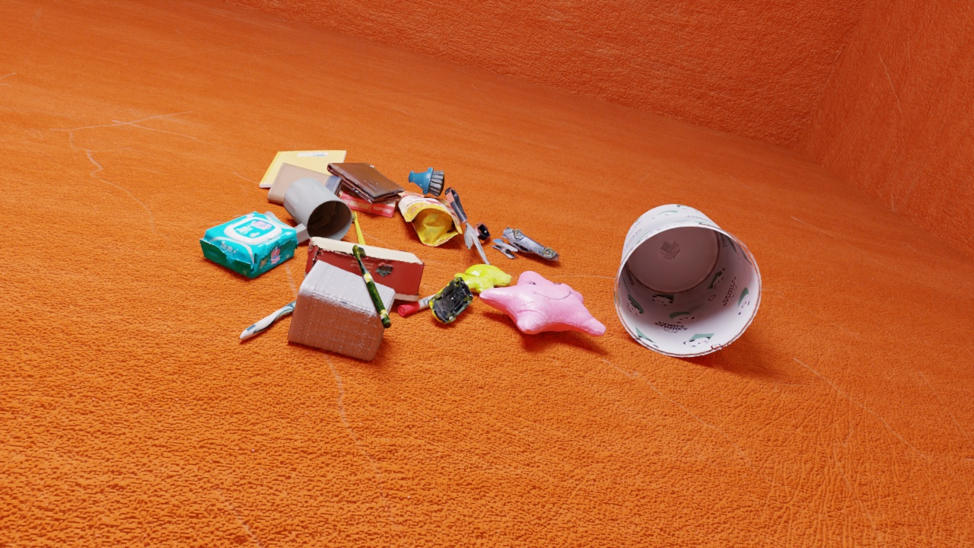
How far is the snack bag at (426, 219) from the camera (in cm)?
136.2
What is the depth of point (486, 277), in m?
1.176
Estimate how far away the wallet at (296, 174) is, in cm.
128.0
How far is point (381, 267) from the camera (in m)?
1.009
